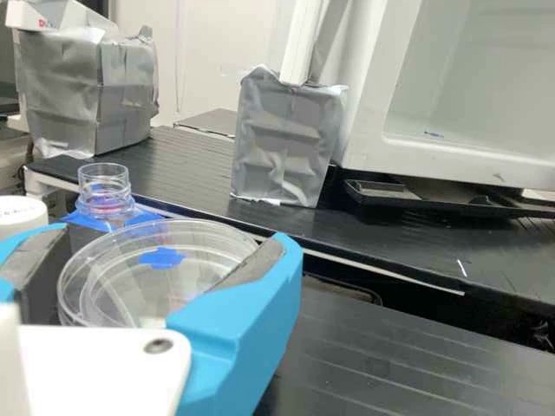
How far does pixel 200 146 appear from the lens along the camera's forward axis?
0.521 metres

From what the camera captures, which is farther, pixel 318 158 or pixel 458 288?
pixel 318 158

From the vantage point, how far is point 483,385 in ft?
0.617

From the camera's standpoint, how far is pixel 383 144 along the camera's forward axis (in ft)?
1.241

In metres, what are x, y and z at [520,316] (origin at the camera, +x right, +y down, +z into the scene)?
(0.187, 0.085, 0.298)

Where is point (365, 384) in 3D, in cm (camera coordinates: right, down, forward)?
(3.9, 8.2, 17.7)

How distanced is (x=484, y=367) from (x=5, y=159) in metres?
0.536

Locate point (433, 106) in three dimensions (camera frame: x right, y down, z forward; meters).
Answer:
(0.263, -0.175, 0.656)

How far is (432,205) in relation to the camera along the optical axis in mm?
375

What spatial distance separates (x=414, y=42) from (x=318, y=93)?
37.3 cm

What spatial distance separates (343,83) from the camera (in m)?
0.373

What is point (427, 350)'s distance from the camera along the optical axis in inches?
8.04

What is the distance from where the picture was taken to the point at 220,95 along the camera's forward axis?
47.72 inches

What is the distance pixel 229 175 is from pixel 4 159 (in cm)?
28.2

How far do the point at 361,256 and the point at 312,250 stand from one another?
0.040m

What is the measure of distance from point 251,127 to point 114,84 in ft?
0.556

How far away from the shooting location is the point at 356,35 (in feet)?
1.169

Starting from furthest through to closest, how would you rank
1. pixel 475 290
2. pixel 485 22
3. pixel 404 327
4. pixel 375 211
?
pixel 485 22 → pixel 375 211 → pixel 475 290 → pixel 404 327

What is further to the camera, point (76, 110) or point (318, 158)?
point (76, 110)

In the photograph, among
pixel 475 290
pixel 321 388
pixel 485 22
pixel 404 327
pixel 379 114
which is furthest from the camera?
pixel 485 22

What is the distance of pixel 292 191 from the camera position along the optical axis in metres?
0.370

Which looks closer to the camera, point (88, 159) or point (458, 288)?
point (458, 288)

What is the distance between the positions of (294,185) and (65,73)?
0.833 feet
